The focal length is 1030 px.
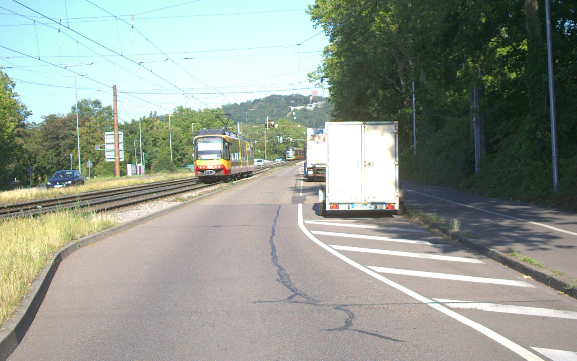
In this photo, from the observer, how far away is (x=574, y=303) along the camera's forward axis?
10.8m

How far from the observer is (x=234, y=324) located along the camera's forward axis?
378 inches

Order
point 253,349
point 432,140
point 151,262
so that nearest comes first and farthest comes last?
point 253,349, point 151,262, point 432,140

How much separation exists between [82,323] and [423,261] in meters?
7.22

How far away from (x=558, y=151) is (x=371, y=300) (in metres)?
20.9

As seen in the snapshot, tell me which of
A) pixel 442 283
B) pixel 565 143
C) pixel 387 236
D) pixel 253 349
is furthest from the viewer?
pixel 565 143

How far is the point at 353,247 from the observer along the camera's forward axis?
59.8ft

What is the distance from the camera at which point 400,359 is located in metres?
7.87

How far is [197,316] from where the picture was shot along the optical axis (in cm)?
1014

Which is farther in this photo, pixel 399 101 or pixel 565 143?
pixel 399 101

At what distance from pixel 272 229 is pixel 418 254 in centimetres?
665

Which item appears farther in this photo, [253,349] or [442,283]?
[442,283]

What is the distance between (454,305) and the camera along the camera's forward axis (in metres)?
10.8

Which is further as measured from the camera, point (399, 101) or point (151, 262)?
point (399, 101)

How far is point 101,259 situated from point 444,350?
9.03 m

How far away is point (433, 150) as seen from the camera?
53.5 meters

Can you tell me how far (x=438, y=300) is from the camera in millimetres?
11159

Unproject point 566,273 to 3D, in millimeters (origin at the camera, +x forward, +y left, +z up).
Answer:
(12561, -3410, -1176)

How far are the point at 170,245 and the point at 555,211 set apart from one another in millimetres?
10109

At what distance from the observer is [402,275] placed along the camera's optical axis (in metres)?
13.8

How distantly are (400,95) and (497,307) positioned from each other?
56227mm

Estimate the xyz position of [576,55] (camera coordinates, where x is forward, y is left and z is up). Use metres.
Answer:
(33.34, -9.40, 3.91)

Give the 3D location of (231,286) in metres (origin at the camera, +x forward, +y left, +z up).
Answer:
(12.69, 0.67, -1.34)
